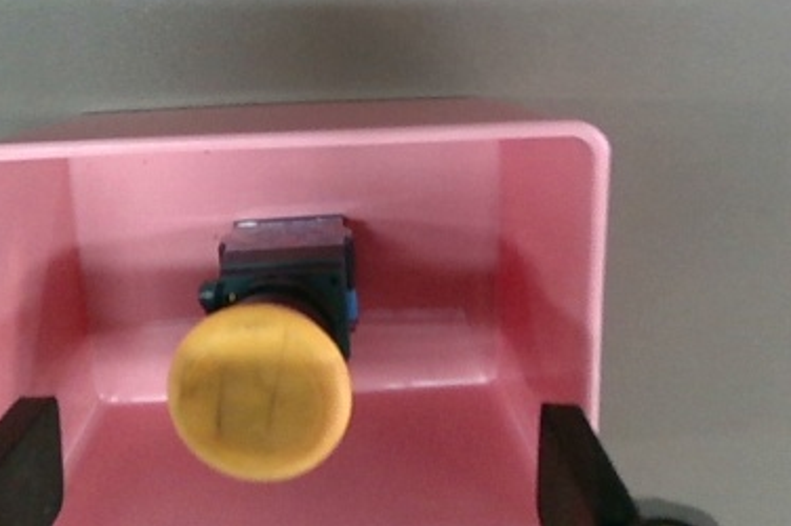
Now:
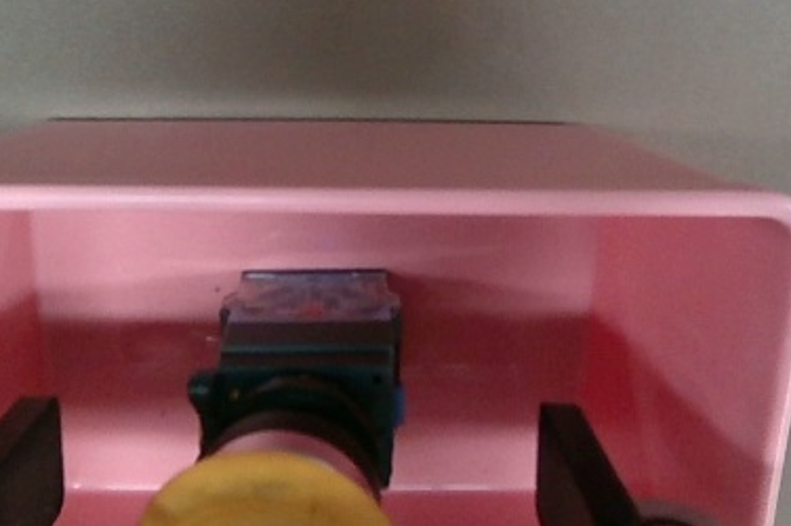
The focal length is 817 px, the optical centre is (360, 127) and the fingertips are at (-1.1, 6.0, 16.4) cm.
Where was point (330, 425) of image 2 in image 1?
[299, 302]
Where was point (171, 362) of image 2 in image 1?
[182, 302]
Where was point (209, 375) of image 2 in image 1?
[212, 284]
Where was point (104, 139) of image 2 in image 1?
[126, 118]
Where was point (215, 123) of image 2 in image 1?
[207, 108]
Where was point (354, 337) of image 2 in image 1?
[317, 253]
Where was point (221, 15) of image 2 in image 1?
[209, 30]
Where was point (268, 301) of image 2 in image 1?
[253, 238]
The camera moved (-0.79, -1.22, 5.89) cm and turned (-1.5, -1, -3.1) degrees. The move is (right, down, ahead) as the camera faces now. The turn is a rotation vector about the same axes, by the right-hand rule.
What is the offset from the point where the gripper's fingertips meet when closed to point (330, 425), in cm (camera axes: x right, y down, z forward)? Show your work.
Same point in image 1: (299, 302)
Lens distortion: small
With the camera's turn undone = (299, 302) rotated by (1.5, 1, 3.1) degrees = (305, 276)
Shift in y = 276 − 425 = -149 px
Pixels from centre = 276 − 127 = 149 px
Depth = (focal length × move down − pixels from centre × move ahead) ÷ shift = (817 × (-1.22) − 149 × 5.89) ÷ (-149) = (-996.74 − 877.61) ÷ (-149) = -1874.35 ÷ (-149) = 12.6 cm
Right of the camera = (x − centre x) × depth ÷ focal length = (330 − 360) × 12.6 ÷ 817 = -0.5 cm
Down from the camera = (y − centre y) × depth ÷ focal length = (425 − 127) × 12.6 ÷ 817 = 4.6 cm
From the fingertips = (right, down, depth) − fingertips = (-0.5, 4.6, 12.6) − (-1.1, 6.0, 16.4) = (0.6, -1.4, -3.8) cm
Would closing now pinch that exact spot? maybe
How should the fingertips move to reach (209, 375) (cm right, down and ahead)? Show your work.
Same point in image 1: (212, 284)
Lens distortion: small
With the camera's turn undone = (212, 284) rotated by (1.5, 1, 3.1) degrees = (220, 254)
Shift in y = 254 − 375 = -121 px
Pixels from centre = 254 − 127 = 127 px
Depth = (focal length × move down − pixels from centre × move ahead) ÷ shift = (817 × (-1.22) − 127 × 5.89) ÷ (-121) = (-996.74 − 748.03) ÷ (-121) = -1744.77 ÷ (-121) = 14.4 cm
Right of the camera = (x − centre x) × depth ÷ focal length = (209 − 360) × 14.4 ÷ 817 = -2.7 cm
Down from the camera = (y − centre y) × depth ÷ focal length = (375 − 127) × 14.4 ÷ 817 = 4.4 cm
From the fingertips = (right, down, depth) − fingertips = (-2.7, 4.4, 14.4) − (-1.1, 6.0, 16.4) = (-1.6, -1.6, -2.0) cm
Would closing now pinch that exact spot? no
